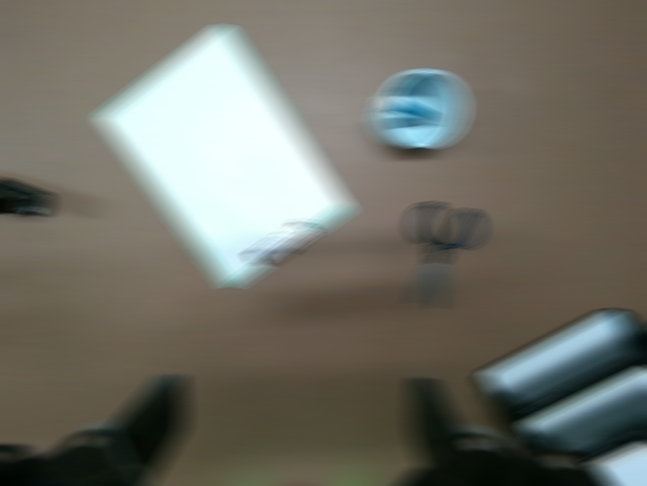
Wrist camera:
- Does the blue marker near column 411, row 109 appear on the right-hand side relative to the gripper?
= Yep.
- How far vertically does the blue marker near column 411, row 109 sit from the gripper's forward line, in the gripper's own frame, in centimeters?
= up by 18.9
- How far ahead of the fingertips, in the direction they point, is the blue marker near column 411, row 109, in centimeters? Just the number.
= 34.2
